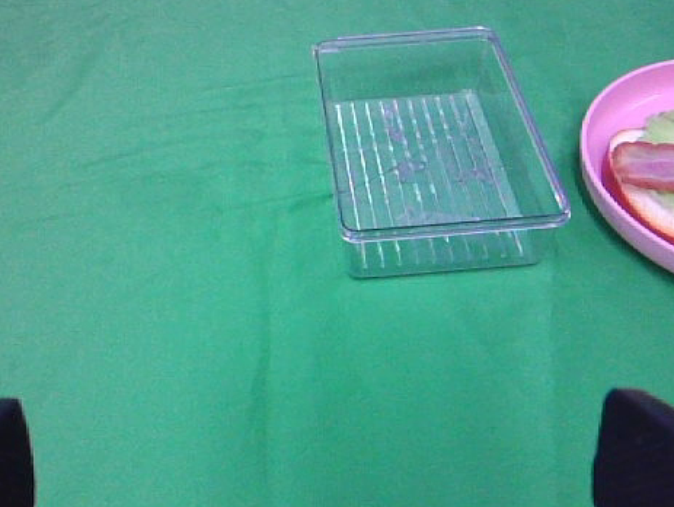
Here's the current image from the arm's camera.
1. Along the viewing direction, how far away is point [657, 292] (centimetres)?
44.1
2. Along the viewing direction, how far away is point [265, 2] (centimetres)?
64.2
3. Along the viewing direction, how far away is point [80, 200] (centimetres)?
48.9
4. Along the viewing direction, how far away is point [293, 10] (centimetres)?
63.3
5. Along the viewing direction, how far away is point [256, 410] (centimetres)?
39.0
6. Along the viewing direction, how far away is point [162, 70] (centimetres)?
58.0
